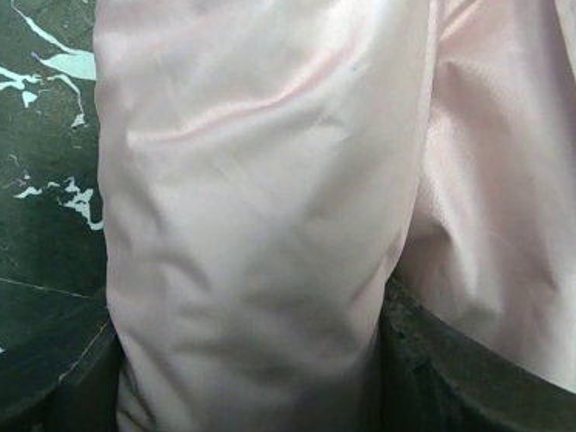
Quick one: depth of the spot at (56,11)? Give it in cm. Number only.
14.1
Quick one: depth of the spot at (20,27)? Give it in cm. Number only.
14.0
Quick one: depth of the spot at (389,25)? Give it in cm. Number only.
9.1
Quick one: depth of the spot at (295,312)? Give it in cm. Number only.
9.4
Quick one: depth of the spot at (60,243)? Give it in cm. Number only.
15.0
